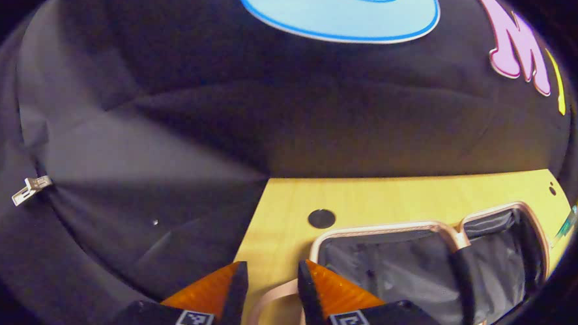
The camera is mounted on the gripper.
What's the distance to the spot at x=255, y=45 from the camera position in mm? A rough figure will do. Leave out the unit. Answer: 223
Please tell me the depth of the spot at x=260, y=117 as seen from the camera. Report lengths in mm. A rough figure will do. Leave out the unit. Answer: 328
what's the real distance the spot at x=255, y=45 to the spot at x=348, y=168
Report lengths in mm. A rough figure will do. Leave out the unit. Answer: 321
